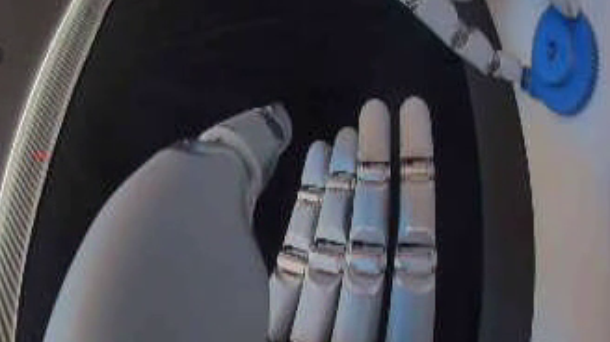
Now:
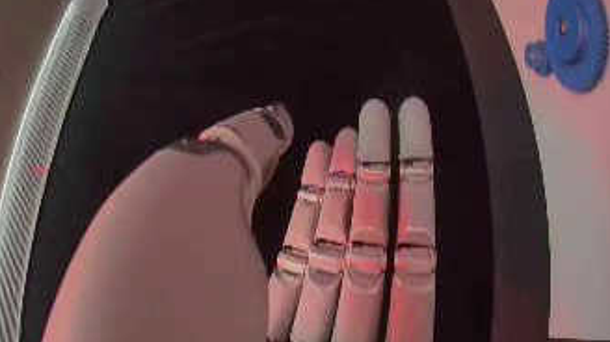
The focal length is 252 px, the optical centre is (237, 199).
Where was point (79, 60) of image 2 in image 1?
[83, 49]
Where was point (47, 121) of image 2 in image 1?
[50, 108]
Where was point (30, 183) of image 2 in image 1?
[32, 168]
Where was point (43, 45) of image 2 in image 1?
[48, 32]
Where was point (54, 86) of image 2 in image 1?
[58, 73]
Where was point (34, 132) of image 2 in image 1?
[36, 119]
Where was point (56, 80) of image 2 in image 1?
[60, 68]
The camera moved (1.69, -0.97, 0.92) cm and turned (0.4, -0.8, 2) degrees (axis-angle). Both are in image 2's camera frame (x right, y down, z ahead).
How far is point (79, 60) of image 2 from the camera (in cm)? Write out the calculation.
Match in image 1: (83, 49)
Lens distortion: too large to triangulate
Depth by eye ≈ 101.2 cm
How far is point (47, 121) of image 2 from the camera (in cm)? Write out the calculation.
Match in image 1: (50, 108)
Lens distortion: too large to triangulate
Depth by eye ≈ 91.4 cm
